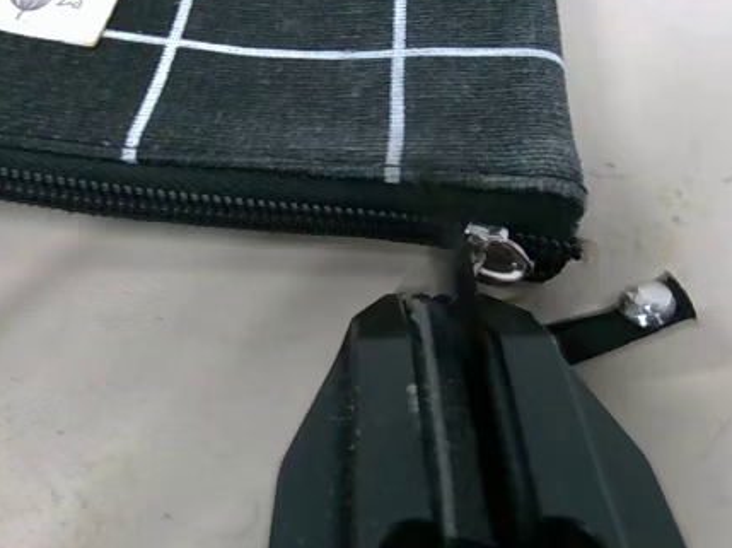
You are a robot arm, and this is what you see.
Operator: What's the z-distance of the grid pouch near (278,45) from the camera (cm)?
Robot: 11.2 cm
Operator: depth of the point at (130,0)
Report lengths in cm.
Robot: 11.8 cm
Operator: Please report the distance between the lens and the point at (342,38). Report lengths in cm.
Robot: 10.9 cm
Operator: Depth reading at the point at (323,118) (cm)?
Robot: 10.2 cm
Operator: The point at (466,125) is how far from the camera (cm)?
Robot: 9.9 cm
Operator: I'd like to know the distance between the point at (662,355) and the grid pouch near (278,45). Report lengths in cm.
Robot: 7.9 cm
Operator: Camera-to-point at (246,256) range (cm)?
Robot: 10.6 cm
